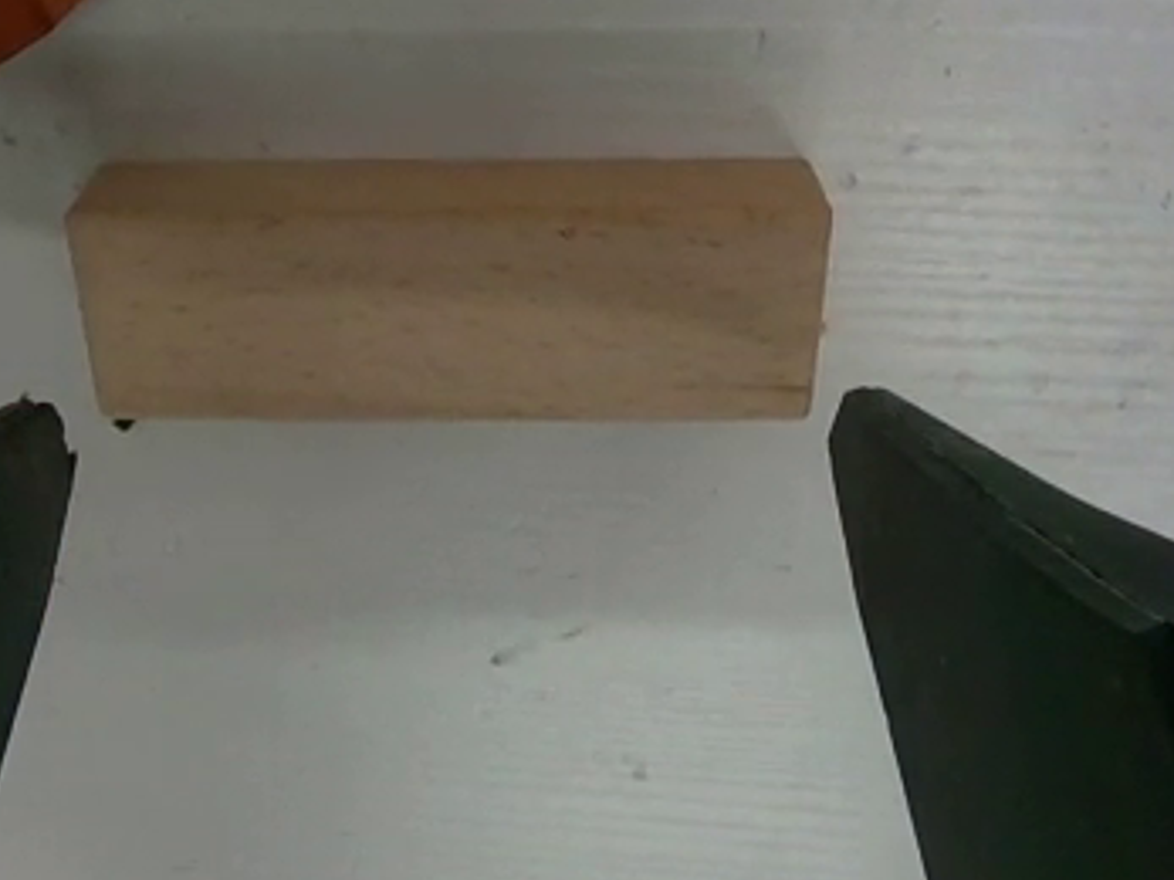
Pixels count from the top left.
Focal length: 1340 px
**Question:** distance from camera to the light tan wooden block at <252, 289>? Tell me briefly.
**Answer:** The light tan wooden block at <252, 289> is at a depth of 16.0 cm.

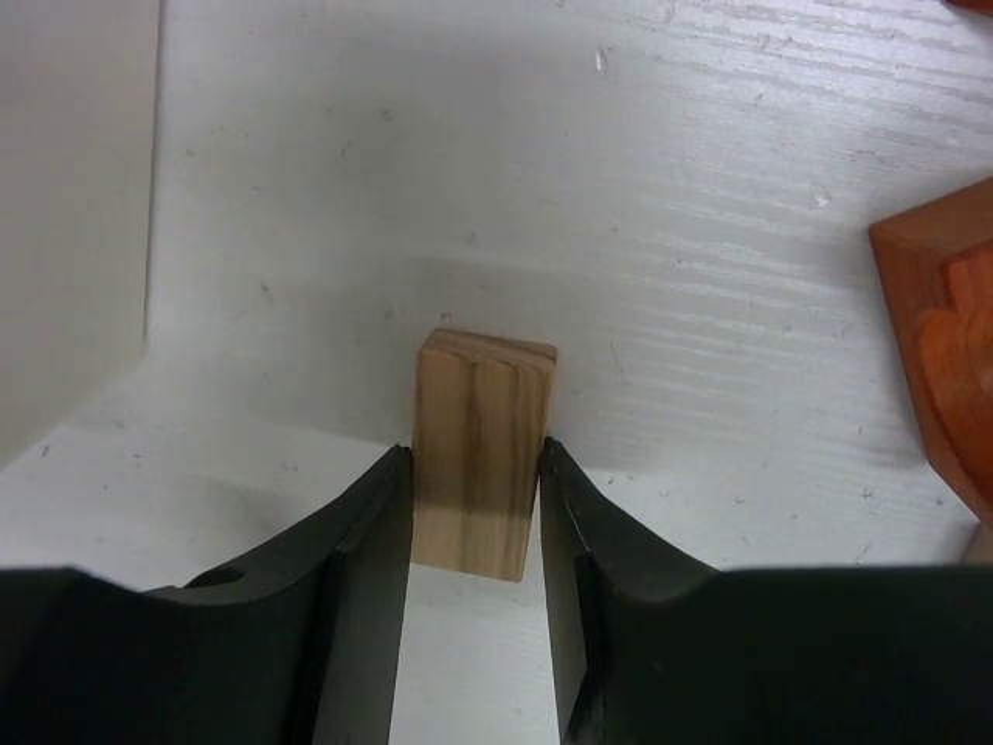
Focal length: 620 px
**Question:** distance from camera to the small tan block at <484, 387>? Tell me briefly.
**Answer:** The small tan block at <484, 387> is at a depth of 13.0 cm.

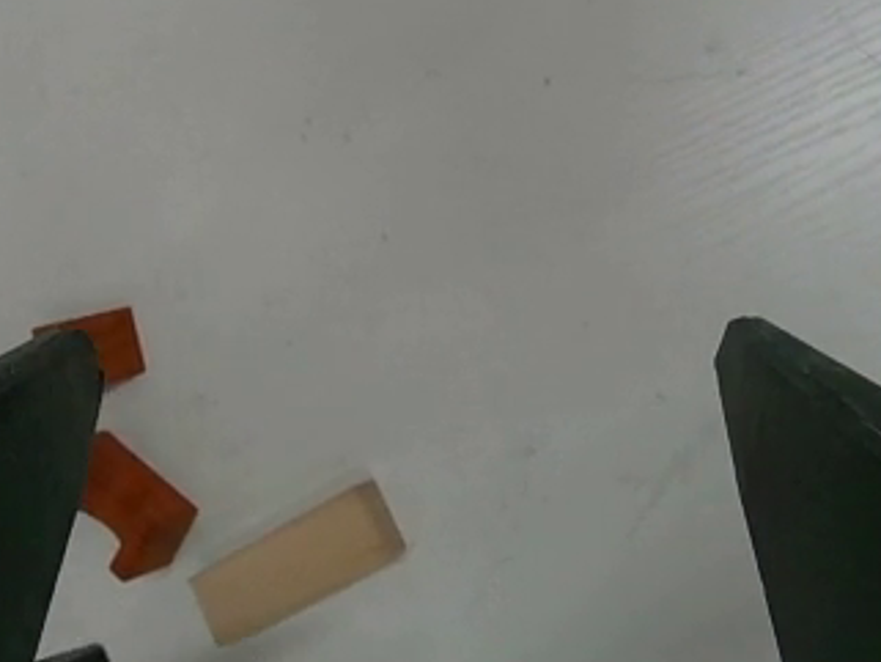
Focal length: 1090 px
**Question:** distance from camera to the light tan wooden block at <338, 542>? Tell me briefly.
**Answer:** The light tan wooden block at <338, 542> is at a depth of 40.5 cm.

